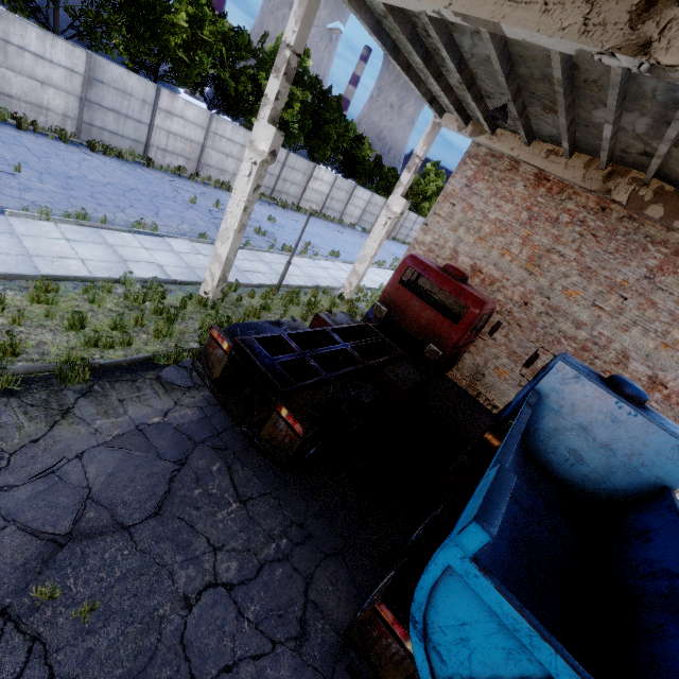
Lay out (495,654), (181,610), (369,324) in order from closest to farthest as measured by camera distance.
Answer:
(495,654) → (181,610) → (369,324)

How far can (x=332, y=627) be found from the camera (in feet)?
14.9

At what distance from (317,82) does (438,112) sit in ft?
67.9

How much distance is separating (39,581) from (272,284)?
10244mm

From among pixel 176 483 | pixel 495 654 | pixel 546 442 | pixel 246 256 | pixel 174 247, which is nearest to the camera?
pixel 495 654

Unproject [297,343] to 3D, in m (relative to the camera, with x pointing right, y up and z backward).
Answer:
(-0.93, -0.08, -7.53)

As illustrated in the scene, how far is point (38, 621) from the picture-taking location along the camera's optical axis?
10.9ft

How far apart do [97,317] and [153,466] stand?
3.92 metres

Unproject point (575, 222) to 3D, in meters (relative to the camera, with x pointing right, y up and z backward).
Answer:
(7.58, 3.77, -10.91)

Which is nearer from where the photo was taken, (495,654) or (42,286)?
(495,654)

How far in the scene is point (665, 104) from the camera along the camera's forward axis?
20.5ft

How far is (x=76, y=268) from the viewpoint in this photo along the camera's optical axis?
27.0 ft

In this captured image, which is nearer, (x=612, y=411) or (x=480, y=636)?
(x=480, y=636)

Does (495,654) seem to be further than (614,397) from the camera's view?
No

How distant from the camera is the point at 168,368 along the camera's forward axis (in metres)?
6.86

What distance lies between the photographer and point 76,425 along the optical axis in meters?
5.15

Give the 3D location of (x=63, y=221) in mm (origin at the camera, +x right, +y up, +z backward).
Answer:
(-7784, 3332, -9562)

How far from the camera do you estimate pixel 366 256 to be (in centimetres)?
1458

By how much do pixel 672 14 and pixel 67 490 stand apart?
9.37 m

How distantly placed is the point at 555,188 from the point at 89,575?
47.4ft

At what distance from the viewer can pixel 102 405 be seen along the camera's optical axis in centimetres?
562

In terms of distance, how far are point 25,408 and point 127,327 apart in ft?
8.96

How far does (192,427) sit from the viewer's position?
238 inches
